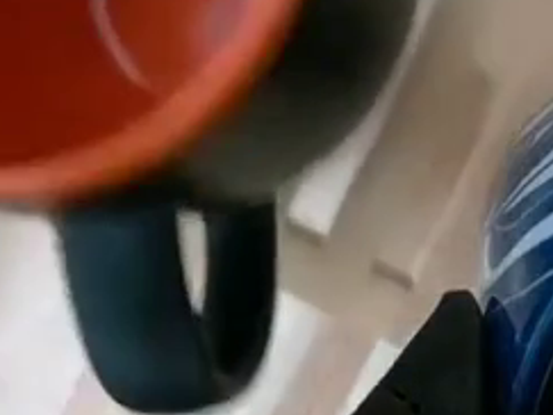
Operator: How far from the camera would you say point (155, 306) is?
Robot: 11.0 cm
Operator: From where this photo was taken, how far away is point (433, 375)?
Robot: 7.6 cm
Operator: Give me the depth of point (533, 197).
Robot: 10.6 cm
